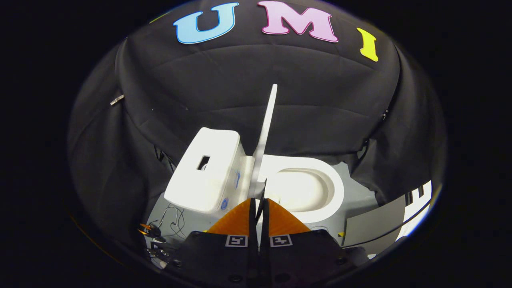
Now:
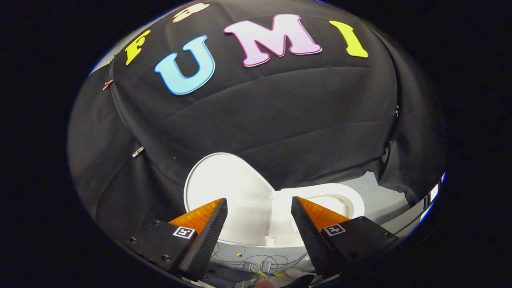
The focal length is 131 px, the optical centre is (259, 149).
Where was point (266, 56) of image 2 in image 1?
[286, 30]
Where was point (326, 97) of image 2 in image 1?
[326, 78]
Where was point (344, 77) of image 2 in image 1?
[348, 68]
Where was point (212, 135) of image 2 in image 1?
[202, 88]
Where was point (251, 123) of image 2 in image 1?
[246, 82]
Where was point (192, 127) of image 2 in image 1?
[184, 77]
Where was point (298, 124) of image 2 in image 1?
[292, 95]
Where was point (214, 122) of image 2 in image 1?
[209, 74]
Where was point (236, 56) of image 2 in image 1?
[258, 23]
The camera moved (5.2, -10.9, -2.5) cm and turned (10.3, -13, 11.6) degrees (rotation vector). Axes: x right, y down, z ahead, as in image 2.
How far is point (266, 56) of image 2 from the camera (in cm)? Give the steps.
In image 1: (286, 30)
Lens distortion: too large to triangulate
Estimated depth ~ 42.2 cm
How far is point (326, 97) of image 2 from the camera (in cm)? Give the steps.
In image 1: (326, 78)
Lens distortion: too large to triangulate
Estimated depth ~ 53.9 cm
